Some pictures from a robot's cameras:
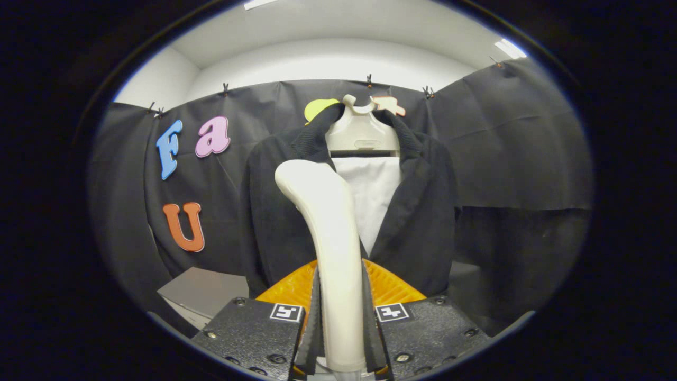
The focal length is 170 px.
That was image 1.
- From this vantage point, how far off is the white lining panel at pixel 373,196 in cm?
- 25.2 centimetres
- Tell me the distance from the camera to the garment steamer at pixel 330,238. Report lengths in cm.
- 11.6 centimetres
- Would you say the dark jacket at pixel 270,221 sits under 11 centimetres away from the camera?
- no
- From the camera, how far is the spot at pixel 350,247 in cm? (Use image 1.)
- 11.6 centimetres
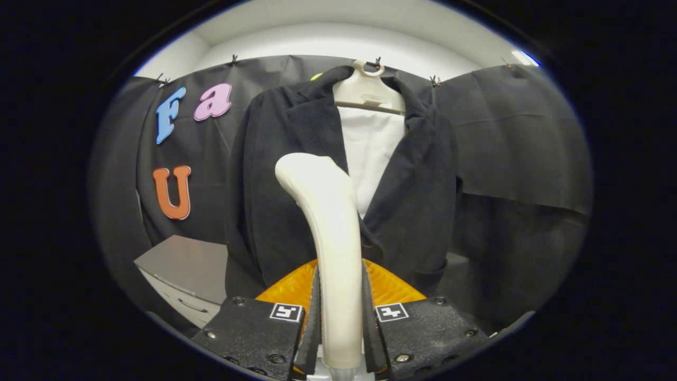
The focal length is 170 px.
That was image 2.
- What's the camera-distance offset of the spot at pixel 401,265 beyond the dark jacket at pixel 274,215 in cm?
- 3.2 centimetres
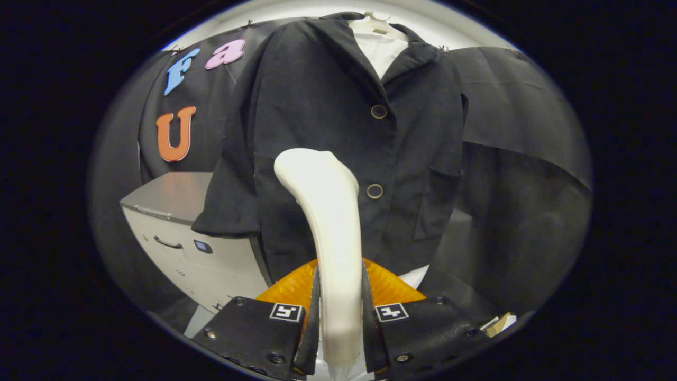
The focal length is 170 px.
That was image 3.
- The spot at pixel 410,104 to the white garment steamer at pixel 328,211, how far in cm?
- 22.9 centimetres
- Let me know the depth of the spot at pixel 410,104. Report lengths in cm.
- 21.6 centimetres
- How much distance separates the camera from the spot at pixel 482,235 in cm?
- 59.9 centimetres
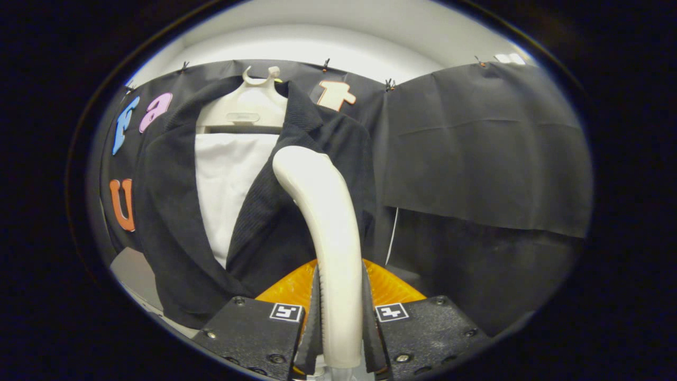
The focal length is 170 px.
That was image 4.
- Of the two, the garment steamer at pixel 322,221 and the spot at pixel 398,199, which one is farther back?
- the spot at pixel 398,199
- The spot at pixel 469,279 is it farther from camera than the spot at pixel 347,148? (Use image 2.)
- yes
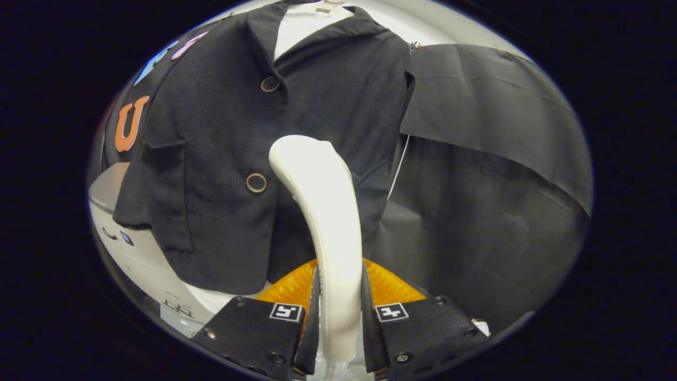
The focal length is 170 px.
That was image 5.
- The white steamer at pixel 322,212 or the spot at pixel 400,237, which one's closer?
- the white steamer at pixel 322,212
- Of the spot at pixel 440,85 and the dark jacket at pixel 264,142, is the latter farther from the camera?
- no
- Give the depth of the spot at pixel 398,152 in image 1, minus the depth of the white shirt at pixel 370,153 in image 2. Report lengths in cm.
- 3.7 centimetres
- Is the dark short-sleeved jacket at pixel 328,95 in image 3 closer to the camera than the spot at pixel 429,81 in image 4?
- yes
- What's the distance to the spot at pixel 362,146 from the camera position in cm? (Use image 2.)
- 23.9 centimetres
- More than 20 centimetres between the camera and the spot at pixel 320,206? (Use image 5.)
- no
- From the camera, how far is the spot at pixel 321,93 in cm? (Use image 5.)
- 16.7 centimetres
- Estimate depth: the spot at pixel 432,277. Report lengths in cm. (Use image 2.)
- 24.5 centimetres
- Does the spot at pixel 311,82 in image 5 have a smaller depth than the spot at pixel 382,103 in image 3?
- yes
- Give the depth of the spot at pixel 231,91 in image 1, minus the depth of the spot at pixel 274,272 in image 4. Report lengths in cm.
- 37.9 centimetres
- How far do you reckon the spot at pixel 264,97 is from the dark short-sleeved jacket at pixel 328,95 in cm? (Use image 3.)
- 9.0 centimetres
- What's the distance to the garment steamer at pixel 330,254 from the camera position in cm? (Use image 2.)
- 11.0 centimetres
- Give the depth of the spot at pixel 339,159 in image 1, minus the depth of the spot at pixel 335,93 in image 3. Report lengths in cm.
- 5.8 centimetres
